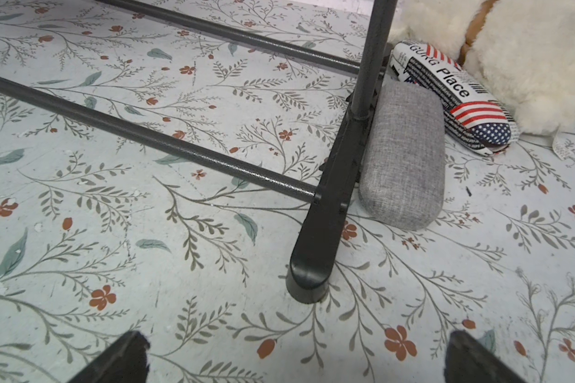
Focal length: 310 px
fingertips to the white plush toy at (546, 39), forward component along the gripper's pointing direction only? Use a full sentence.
In the pointing direction, the distance still to close between the jaws and the white plush toy at (546, 39) is 24.1 cm.
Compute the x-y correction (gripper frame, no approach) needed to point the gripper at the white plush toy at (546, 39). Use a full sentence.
The sideways and vertical offset from the gripper's axis to the white plush toy at (546, 39) is 22.5 cm right and 6.6 cm up.
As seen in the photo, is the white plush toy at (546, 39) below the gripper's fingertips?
No.
